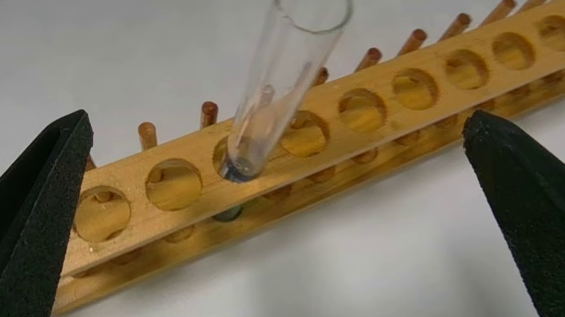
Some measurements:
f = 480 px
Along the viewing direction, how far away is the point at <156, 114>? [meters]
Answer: 0.293
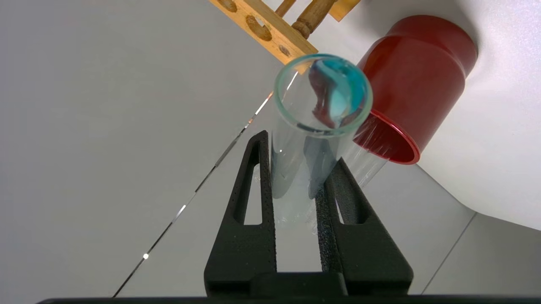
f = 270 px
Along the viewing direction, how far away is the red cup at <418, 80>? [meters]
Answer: 0.183
